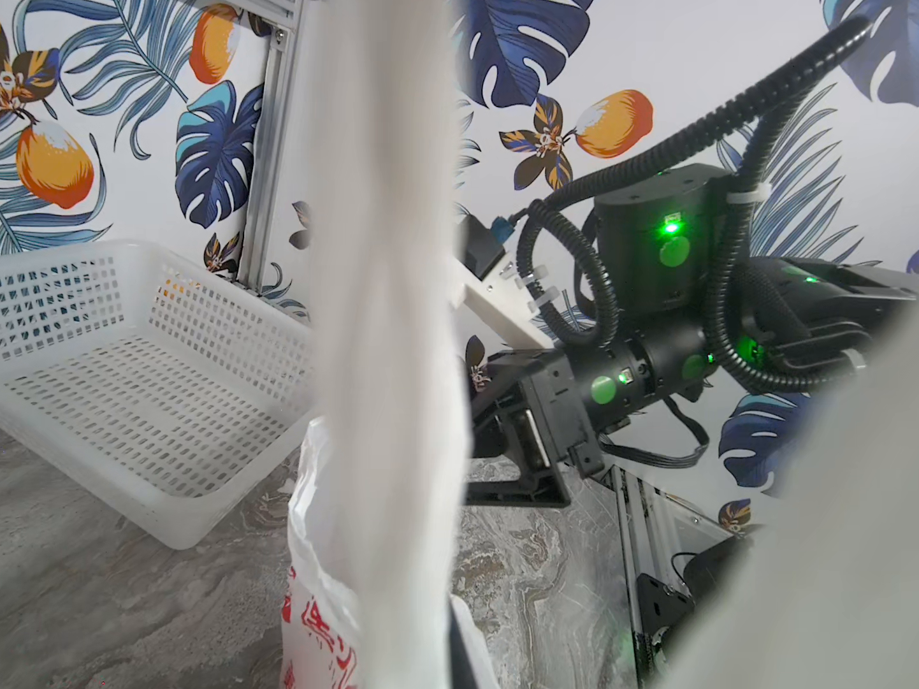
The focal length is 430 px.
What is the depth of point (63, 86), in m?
0.415
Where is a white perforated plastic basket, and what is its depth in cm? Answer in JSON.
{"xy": [140, 370], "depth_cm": 51.2}
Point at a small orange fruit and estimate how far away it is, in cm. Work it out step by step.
Location: (51, 157)
Edge pixels: (30, 191), (75, 140)
Span in pixels = √((75 - 30)² + (191 - 140)²) = 68 px
True span ≈ 6.6 cm
Distance from the camera = focal length × true span / span in pixels = 430 × 6.6 / 68 = 41.7 cm
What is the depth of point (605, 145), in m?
0.558
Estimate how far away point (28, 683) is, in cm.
27.2
